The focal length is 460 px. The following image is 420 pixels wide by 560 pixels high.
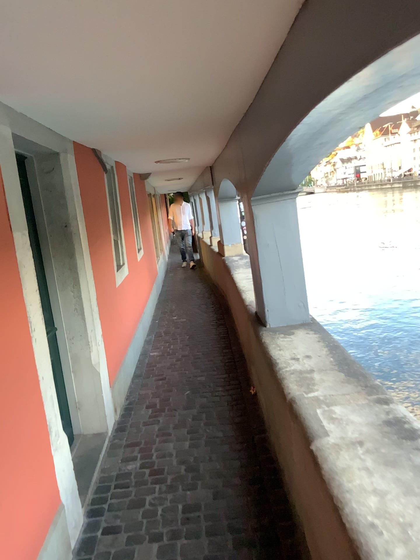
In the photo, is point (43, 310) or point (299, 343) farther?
point (299, 343)

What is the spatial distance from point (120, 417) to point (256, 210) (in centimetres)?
181

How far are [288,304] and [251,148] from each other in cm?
105

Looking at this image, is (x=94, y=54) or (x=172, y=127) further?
(x=172, y=127)

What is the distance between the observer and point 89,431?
312 centimetres

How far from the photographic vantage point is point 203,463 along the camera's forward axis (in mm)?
2697

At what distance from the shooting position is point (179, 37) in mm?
1344

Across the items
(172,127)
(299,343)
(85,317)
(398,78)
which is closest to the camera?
(398,78)

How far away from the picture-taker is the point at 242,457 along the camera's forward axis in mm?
2729

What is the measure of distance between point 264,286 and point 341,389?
3.67ft

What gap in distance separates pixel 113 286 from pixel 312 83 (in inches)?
124

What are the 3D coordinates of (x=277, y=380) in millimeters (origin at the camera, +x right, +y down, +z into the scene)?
(332, 516, 2244)

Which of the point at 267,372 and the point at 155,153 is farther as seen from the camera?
the point at 155,153

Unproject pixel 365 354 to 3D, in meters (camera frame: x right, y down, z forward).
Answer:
(0.80, 0.41, 2.37)

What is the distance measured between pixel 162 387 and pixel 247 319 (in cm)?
98

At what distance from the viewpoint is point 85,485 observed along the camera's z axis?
256 centimetres

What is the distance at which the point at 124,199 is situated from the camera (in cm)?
483

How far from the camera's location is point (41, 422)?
190 cm

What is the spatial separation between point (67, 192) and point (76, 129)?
0.46m

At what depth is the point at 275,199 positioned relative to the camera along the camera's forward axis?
2938mm

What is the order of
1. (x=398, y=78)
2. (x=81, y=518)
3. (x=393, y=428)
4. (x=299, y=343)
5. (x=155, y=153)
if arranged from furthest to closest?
(x=155, y=153)
(x=299, y=343)
(x=81, y=518)
(x=393, y=428)
(x=398, y=78)

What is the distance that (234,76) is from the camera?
5.94 ft

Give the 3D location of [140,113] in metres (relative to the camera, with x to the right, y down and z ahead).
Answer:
(-0.35, -0.81, 2.34)
